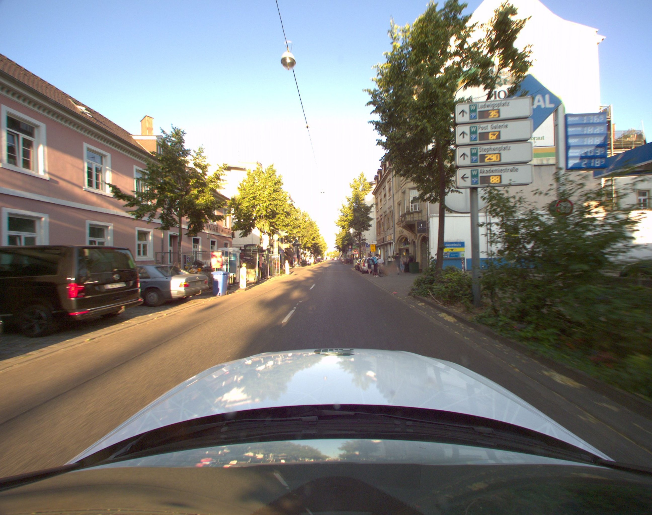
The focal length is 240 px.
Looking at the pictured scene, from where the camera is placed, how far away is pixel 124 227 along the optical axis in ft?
47.2

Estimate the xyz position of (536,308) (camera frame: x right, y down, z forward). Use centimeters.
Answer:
(344, 86, 406)

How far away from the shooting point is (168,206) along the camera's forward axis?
12311 millimetres

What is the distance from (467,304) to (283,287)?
31.0 feet

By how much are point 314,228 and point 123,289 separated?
43762 mm

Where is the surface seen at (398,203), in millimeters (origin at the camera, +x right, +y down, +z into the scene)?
(7511, -5730, 27039)

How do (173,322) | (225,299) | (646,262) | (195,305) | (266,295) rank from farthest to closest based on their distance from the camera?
(266,295) > (225,299) > (195,305) > (173,322) > (646,262)

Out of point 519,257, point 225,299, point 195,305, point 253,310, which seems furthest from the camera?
point 225,299

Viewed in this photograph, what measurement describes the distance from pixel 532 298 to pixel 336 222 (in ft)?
98.9

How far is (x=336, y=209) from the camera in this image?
111 ft

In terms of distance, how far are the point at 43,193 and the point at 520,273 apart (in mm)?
17016

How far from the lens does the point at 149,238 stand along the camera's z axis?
1637 centimetres

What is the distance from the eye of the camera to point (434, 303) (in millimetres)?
7043

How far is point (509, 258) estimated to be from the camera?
4486mm

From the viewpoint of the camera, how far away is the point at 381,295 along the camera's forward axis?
9.72m

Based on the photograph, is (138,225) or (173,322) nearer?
(173,322)

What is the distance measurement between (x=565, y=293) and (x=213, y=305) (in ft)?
29.4

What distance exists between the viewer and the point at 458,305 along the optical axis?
657 cm

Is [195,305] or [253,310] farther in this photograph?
[195,305]

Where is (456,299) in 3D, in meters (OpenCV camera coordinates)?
(3.60, 1.22, 6.95)

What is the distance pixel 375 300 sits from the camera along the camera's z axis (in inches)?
339

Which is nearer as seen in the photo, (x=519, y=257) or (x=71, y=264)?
(x=519, y=257)

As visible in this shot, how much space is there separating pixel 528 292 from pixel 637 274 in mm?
1404
